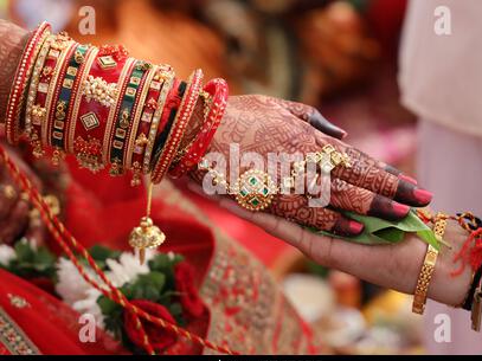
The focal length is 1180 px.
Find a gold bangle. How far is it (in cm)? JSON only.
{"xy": [428, 268], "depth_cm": 63.9}
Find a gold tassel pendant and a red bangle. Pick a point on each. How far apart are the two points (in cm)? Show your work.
Gold tassel pendant: at (146, 232), depth ≈ 65.3 cm
Red bangle: at (23, 82), depth ≈ 61.7 cm
Offset across the image ≈ 10.1 cm
Depth offset = 65.3 - 61.7 = 3.6 cm
Distance = √(offset across the image² + depth offset²) = √(10.1² + 3.6²) = 10.7 cm
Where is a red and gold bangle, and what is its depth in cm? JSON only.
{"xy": [51, 83], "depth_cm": 61.9}
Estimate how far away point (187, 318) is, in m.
0.718
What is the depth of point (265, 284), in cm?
78.2
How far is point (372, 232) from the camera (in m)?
0.630
